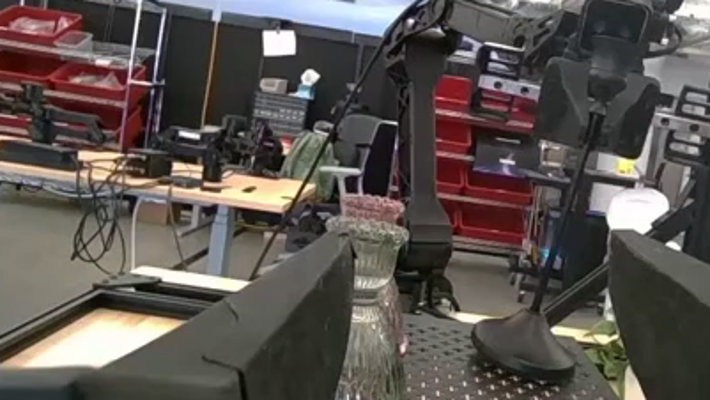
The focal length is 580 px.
Can you tell how far point (177, 32) is from the camera, in m?
Depth: 4.85 m.
Range to point (75, 347), in m?
Point (75, 347) sits about 0.64 m away.
Kindly provide the distance between point (121, 62) and point (75, 347). Measure in m.
About 4.46 m, straight-line.
